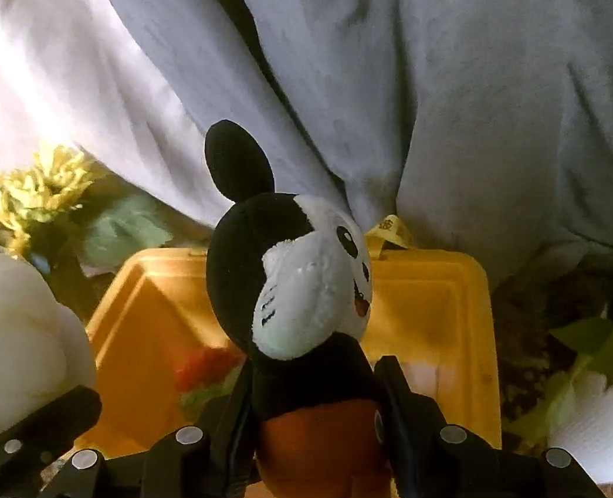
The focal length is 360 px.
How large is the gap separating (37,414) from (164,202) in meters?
0.28

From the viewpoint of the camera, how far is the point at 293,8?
17.7 cm

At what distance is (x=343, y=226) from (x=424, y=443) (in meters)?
0.07

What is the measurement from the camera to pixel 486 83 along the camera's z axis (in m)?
0.15

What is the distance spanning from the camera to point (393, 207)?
28.6cm

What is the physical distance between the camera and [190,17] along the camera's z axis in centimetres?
17.5

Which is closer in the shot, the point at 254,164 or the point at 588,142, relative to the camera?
the point at 254,164

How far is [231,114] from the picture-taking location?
0.759 ft

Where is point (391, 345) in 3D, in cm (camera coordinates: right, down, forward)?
(7.5, 8.4, 30.5)

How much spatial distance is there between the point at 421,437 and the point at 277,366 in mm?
41

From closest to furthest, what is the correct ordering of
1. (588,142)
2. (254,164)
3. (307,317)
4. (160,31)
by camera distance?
(307,317) → (254,164) → (160,31) → (588,142)

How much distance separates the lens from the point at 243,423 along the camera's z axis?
83mm

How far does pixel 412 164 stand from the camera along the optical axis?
0.21 metres

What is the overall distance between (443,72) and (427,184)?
0.08 meters

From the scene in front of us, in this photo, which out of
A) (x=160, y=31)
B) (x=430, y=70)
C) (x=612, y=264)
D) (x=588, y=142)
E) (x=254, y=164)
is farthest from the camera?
(x=612, y=264)

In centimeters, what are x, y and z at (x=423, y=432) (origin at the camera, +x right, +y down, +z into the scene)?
(2.8, 4.4, 7.5)

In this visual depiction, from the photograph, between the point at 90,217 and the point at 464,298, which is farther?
the point at 90,217

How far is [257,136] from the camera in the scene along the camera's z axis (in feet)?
0.80

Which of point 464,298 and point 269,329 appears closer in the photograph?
point 269,329

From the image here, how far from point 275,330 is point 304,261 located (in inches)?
0.74

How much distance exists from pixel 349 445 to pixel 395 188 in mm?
224

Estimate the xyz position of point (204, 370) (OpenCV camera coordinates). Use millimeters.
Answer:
(-88, 102, 288)

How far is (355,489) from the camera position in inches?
2.93
